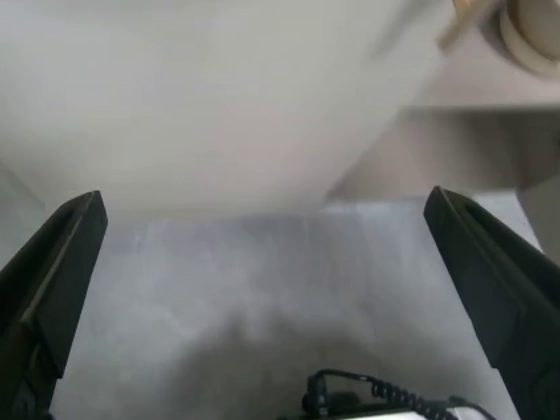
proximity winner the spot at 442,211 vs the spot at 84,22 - the spot at 442,211
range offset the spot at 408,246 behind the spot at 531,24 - 0.373 m
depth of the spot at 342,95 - 0.373 m
